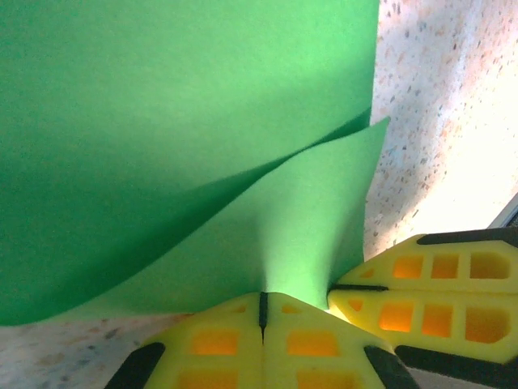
**to point at the thin bright green paper sheet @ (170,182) how must the gripper move in left right and up down**
Shift 1.8 centimetres to the left and 4.7 centimetres up.

**How far off is the thin bright green paper sheet from whoever took this picture?**
It's about 6.1 centimetres away.

